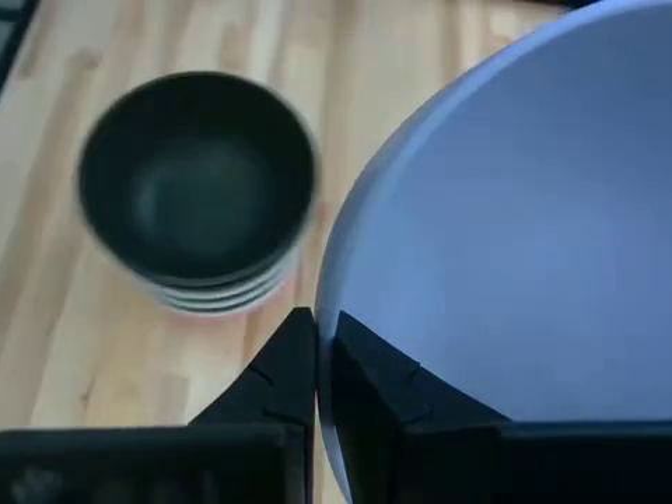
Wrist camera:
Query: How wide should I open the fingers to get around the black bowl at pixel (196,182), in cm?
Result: about 15.2 cm
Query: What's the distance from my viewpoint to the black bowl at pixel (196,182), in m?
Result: about 0.344 m
